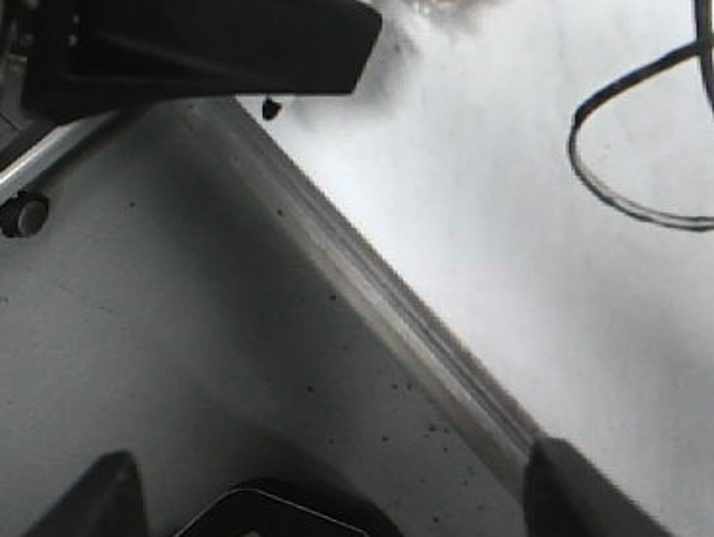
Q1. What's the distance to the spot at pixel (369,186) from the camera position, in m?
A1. 0.256 m

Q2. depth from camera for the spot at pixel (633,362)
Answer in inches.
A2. 8.3 in

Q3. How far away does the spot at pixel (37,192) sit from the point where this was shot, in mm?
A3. 1377 mm

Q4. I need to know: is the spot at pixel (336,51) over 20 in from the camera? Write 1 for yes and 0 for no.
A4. 0

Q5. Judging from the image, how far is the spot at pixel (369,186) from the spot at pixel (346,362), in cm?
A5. 89.4 cm

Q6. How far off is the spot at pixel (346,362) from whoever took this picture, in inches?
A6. 44.8 in

